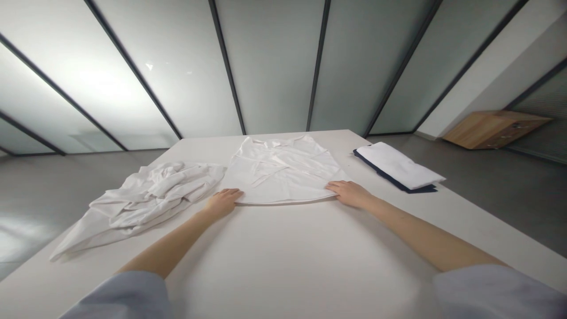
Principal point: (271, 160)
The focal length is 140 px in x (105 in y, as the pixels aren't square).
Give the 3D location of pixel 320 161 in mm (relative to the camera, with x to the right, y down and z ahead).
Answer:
(233, 4, 649)

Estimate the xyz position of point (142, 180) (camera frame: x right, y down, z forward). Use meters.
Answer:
(-0.515, 0.105, 0.551)

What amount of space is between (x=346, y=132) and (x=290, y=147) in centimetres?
43.8

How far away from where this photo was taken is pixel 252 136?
918 mm

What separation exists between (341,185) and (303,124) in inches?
74.58

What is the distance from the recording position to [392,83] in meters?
1.681

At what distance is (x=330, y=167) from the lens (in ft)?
1.983

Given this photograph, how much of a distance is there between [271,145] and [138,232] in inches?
27.12

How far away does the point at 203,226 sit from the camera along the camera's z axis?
1.106 ft

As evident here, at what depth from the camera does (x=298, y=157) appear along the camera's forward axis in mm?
680

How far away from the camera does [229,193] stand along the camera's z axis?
0.439 m

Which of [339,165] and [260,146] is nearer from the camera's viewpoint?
[339,165]

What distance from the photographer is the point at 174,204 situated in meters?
0.432

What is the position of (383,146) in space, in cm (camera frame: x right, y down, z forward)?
(49.4, -8.4, 60.8)

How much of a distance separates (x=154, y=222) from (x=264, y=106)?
1936 mm

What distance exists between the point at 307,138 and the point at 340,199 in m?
0.560

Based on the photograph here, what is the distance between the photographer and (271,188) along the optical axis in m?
0.509

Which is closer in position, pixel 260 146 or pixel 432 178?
pixel 432 178

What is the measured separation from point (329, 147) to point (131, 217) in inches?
33.92

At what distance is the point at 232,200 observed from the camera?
0.427 metres
